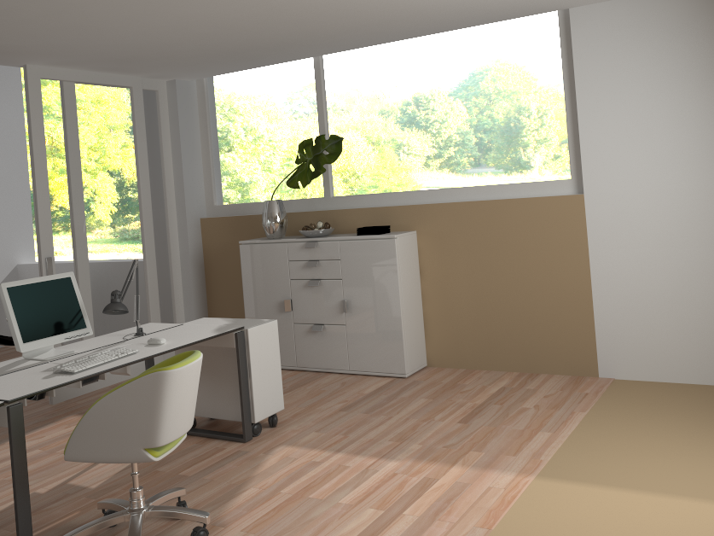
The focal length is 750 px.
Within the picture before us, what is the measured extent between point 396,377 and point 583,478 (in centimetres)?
227

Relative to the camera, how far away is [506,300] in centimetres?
575

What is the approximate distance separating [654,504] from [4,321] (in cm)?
737

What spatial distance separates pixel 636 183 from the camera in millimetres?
5148

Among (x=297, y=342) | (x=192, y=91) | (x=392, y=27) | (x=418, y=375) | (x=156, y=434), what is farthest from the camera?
(x=192, y=91)

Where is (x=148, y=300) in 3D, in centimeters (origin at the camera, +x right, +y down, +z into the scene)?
(-186, 28, 672)

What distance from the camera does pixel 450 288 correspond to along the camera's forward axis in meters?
5.96

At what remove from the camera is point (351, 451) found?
14.3 ft

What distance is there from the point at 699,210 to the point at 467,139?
1.74 meters

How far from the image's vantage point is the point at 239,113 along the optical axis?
6.92 meters

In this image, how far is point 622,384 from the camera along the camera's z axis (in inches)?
208

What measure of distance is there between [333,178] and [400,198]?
0.67m

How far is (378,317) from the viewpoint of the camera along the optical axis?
5887 mm

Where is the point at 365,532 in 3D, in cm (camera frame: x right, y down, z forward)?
(3, 113, 338)

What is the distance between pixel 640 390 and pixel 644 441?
990 millimetres

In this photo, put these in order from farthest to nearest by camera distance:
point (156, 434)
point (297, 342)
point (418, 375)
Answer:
point (297, 342) > point (418, 375) > point (156, 434)

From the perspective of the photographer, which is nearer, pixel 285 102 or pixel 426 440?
pixel 426 440

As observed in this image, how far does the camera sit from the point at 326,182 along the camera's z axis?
21.4 ft

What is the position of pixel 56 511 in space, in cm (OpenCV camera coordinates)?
(-149, 120, 384)

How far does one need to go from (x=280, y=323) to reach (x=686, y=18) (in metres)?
3.83

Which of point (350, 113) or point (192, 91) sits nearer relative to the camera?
point (350, 113)

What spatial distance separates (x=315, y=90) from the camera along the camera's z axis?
21.2 ft

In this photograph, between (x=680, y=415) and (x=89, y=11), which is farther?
(x=680, y=415)
